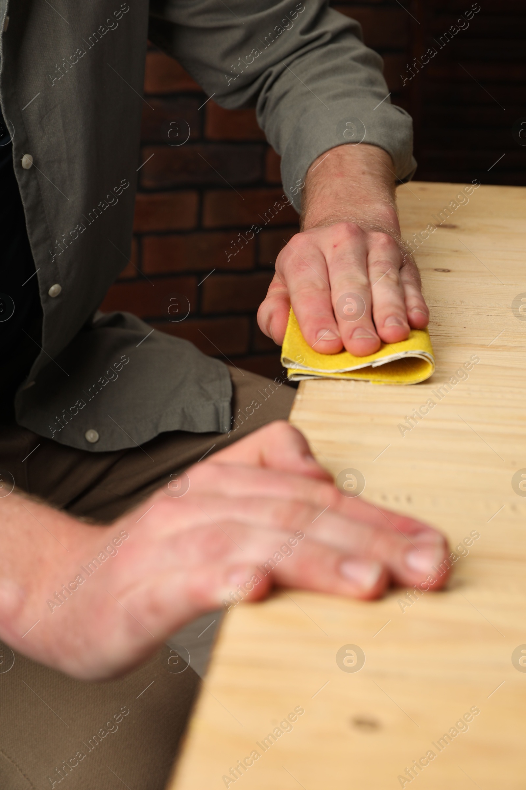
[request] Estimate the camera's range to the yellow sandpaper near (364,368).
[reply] 0.667 metres
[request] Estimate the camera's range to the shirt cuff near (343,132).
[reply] 0.889 metres
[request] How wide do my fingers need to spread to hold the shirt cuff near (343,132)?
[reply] 0.115 metres
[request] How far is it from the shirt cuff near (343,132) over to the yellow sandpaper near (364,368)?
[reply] 0.303 metres
